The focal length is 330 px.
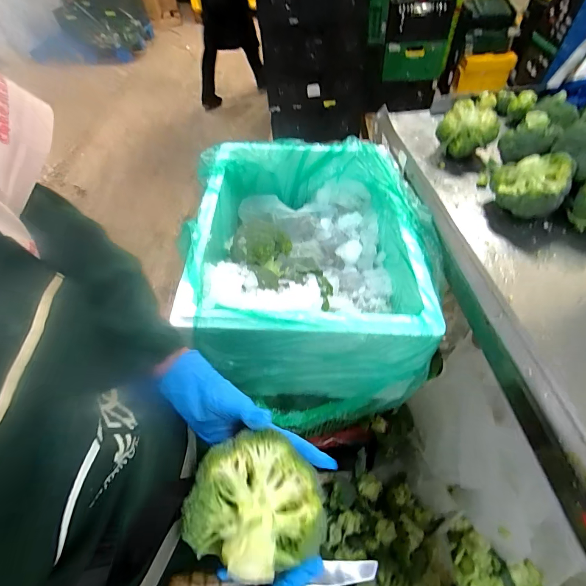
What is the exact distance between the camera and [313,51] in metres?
1.609

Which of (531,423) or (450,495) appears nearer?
(531,423)

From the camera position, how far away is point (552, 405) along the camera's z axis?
38.2cm

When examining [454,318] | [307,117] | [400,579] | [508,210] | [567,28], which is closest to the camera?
[508,210]

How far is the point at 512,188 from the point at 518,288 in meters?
0.176

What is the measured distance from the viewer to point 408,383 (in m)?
0.585

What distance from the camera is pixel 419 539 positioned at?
0.721 m

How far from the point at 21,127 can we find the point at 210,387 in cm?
27.5

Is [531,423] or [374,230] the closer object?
[531,423]

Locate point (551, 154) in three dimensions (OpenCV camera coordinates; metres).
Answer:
(0.420, -0.224, 0.544)

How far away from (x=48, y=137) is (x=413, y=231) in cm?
53.8

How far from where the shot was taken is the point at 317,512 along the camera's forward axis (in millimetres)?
293

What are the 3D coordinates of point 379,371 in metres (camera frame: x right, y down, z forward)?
(0.147, 0.134, 0.571)

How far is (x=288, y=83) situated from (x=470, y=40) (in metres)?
0.970

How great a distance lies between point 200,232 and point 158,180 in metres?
2.099

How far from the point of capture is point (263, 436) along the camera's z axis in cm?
31.0

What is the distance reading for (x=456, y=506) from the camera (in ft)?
2.531

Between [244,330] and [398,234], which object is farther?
[398,234]

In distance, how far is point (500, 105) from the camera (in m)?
0.761

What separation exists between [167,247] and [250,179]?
127.8 centimetres

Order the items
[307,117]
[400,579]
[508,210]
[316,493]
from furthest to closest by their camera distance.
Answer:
[307,117]
[400,579]
[508,210]
[316,493]

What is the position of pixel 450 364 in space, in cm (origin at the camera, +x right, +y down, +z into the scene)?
(39.8, 18.0, 84.4)

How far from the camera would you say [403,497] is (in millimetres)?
776
